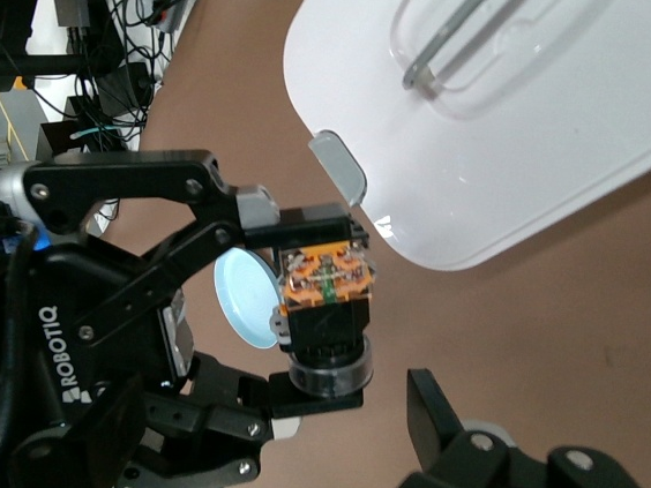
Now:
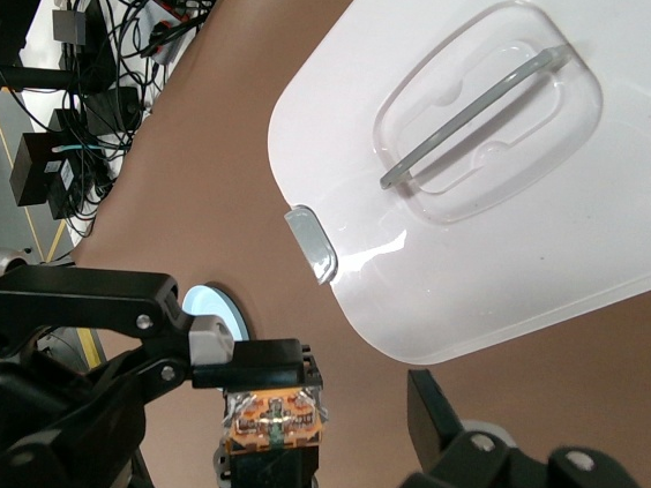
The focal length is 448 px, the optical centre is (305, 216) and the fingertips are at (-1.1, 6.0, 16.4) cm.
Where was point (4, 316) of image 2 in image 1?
[59, 193]
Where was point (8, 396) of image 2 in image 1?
[74, 271]
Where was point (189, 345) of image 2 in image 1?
[238, 209]
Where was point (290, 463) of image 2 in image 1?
[344, 316]
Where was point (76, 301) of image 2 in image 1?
[125, 171]
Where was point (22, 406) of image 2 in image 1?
[88, 280]
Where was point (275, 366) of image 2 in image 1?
[322, 222]
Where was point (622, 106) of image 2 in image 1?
out of view
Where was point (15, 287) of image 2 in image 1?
[65, 165]
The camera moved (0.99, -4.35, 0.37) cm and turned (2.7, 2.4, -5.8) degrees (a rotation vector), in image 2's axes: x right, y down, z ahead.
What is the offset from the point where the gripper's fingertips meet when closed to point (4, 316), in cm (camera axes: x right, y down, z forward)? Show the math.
Same point in image 1: (59, 193)
Lens distortion: small
Without the rotation = (59, 193) rotated by (-2.7, -2.4, 5.8) degrees = (37, 188)
Disparity in y = 188 - 316 = -128 px
Pixels from centre = 188 - 216 = -28 px
Depth = (focal length * move down - pixels from centre * move ahead) / disparity = (448 * (-4.35) - (-28) * 0.37) / (-128) = (-1948.8 - (-10.36)) / (-128) = -1938.44 / (-128) = 15.1 cm
Right of the camera = (x - centre x) * depth / focal length = (4 - 305) * 15.1 / 448 = -10.1 cm
Down from the camera = (y - centre y) * depth / focal length = (316 - 216) * 15.1 / 448 = 3.4 cm
From the fingertips = (right, down, depth) - fingertips = (-10.1, 3.4, 15.1) - (-1.1, 6.0, 16.4) = (-9.0, -2.6, -1.3) cm
Between the fingers? no
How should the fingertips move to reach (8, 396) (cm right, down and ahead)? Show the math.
Same point in image 1: (74, 271)
Lens distortion: small
Without the rotation = (74, 271) rotated by (-2.7, -2.4, 5.8) degrees = (43, 269)
Disparity in y = 269 - 396 = -127 px
Pixels from centre = 269 - 216 = 53 px
Depth = (focal length * move down - pixels from centre * move ahead) / disparity = (448 * (-4.35) - 53 * 0.37) / (-127) = (-1948.8 - 19.61) / (-127) = -1968.41 / (-127) = 15.5 cm
Right of the camera = (x - centre x) * depth / focal length = (8 - 305) * 15.5 / 448 = -10.3 cm
Down from the camera = (y - centre y) * depth / focal length = (396 - 216) * 15.5 / 448 = 6.2 cm
From the fingertips = (right, down, depth) - fingertips = (-10.3, 6.2, 15.5) - (-1.1, 6.0, 16.4) = (-9.2, 0.2, -0.9) cm
Between the fingers? no
